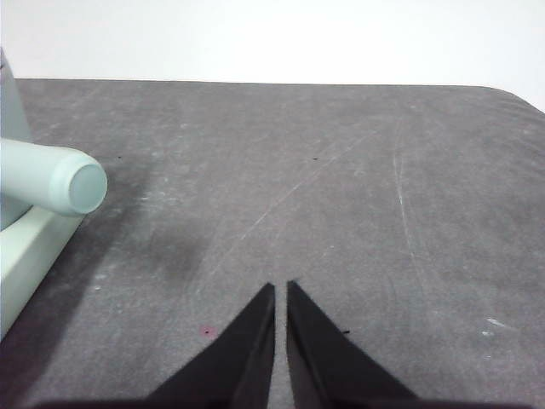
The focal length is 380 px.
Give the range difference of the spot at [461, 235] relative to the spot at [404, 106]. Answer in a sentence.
That's about -26.6 cm.

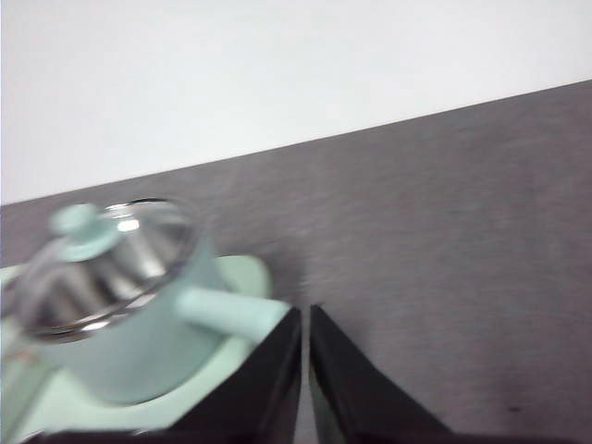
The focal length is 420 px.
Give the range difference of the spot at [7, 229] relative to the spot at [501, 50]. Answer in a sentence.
That's about 14.7 cm.

